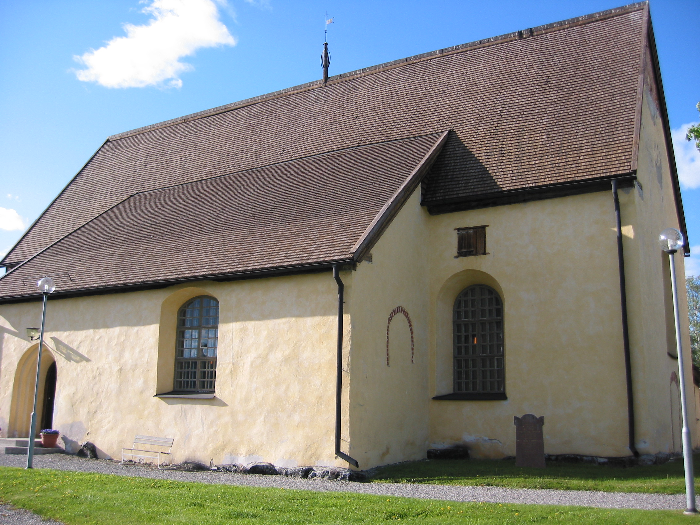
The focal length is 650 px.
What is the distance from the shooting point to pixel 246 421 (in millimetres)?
13906

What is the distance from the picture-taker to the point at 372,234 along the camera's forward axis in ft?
44.2

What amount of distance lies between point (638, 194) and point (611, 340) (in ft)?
11.4

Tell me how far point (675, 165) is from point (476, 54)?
766cm

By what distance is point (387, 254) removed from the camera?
1461 cm

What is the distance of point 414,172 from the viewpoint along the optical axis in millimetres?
15742

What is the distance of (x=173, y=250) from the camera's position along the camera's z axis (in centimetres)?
1677

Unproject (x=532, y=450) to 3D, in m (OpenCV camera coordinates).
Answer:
(3.81, 3.92, 13.51)

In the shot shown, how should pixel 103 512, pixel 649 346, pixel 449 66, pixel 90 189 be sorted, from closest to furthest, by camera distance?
pixel 103 512
pixel 649 346
pixel 449 66
pixel 90 189

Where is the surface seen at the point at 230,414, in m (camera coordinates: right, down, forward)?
(-2.60, 3.32, 14.16)

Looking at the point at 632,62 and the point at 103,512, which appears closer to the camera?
the point at 103,512

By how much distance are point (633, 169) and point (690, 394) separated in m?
10.0

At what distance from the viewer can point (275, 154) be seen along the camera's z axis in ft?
71.1

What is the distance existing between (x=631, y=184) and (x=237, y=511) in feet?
35.5

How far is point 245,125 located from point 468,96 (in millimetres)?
8928

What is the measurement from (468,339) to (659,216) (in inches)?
252

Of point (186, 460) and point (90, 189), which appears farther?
point (90, 189)

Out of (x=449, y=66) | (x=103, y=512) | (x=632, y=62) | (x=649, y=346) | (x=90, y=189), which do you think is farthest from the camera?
(x=90, y=189)

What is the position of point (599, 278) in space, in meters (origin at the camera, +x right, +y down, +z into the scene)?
(5.61, 0.37, 14.55)

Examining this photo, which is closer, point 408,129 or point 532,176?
point 532,176

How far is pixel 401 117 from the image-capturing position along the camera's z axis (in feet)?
66.6

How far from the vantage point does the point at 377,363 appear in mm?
13805

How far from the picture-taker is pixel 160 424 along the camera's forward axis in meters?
15.1
